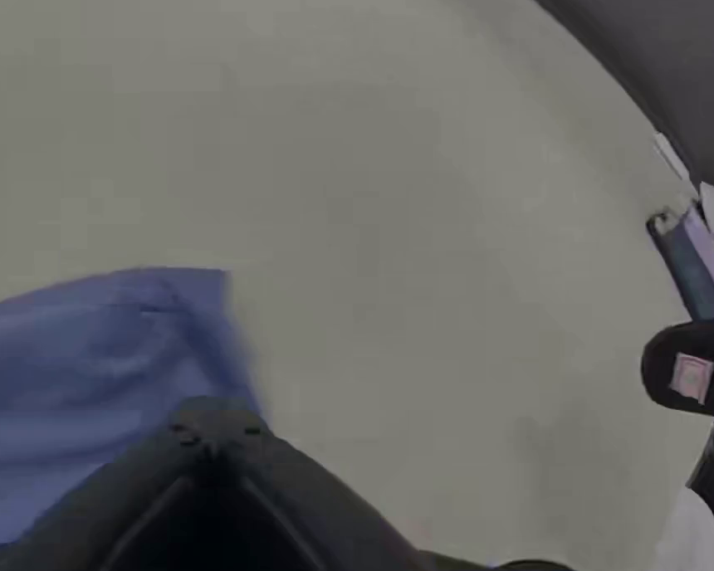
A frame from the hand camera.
From where the picture was taken, point (453, 370) is about 29.1 centimeters away.
Point (444, 72) and point (468, 492) differ in depth, and the closer of them is point (468, 492).
Comparing point (404, 378) with point (523, 205), the object at greater depth is point (523, 205).
When point (540, 152) and point (240, 256) are compared by camera distance, the farther is point (540, 152).
